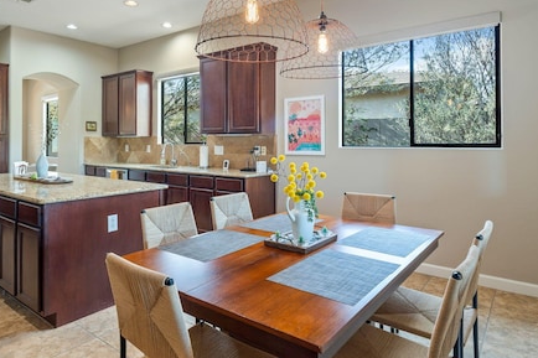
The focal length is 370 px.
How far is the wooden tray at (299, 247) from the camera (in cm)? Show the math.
Opposite edges: (264, 243), (337, 238)
Actual size ≈ 38.0 cm
Size in the image = sqrt((337 - 264)^2 + (243 - 238)^2) = 73 px
Depth = focal length * actual size / size in the image = 370 * 38.0 / 73 = 192.6 cm
